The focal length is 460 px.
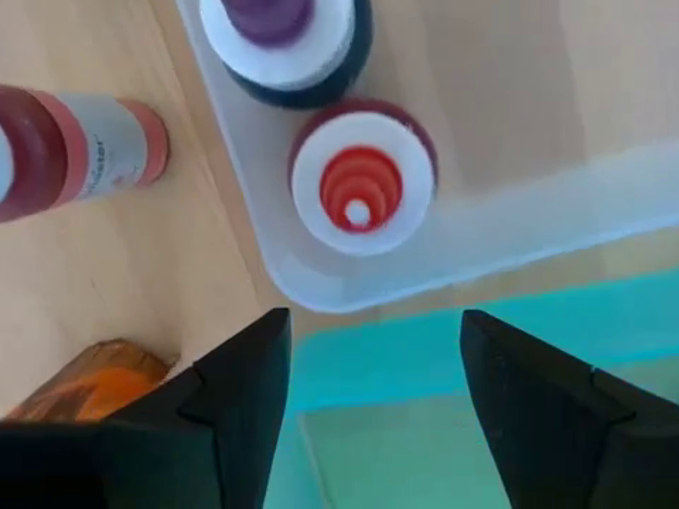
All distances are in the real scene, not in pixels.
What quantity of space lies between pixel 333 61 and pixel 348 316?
0.129 m

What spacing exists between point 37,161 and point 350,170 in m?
0.081

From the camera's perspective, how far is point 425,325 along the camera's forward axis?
0.194 metres

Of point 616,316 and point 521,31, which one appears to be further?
point 616,316

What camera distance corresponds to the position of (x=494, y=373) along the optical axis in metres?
0.088

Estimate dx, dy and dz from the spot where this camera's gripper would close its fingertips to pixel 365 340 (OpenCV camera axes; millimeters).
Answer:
(1, 18, 86)

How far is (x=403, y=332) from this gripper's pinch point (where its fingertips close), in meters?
0.088

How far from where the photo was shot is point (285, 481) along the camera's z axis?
0.222 metres

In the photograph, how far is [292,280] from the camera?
0.417ft

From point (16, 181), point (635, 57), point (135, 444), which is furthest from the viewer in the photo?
point (635, 57)

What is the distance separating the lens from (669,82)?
16.4 cm

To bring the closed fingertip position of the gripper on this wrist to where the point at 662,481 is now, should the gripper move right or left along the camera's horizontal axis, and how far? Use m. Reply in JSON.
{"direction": "right", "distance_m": 0.025}

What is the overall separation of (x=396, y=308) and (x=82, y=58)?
0.525ft

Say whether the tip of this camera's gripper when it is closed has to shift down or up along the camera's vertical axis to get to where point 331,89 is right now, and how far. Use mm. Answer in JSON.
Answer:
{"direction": "up", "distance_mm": 53}

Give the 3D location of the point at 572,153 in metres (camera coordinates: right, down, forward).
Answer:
(0.088, -0.038, 0.173)

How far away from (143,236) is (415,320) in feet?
0.395

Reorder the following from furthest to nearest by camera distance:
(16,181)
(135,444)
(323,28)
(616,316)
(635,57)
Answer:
(616,316), (635,57), (16,181), (323,28), (135,444)

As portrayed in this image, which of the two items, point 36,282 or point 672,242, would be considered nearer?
point 672,242

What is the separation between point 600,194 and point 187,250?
16.8 centimetres

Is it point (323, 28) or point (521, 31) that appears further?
point (521, 31)

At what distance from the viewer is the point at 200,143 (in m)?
0.182

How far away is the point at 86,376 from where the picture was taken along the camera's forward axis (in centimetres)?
18.2

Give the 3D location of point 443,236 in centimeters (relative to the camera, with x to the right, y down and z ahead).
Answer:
(4.2, -0.7, 18.6)

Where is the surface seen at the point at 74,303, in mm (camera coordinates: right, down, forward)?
(-119, 22, 204)

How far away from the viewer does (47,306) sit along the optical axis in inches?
8.09

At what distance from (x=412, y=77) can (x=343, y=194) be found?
105mm

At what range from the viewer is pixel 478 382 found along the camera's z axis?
0.314 feet
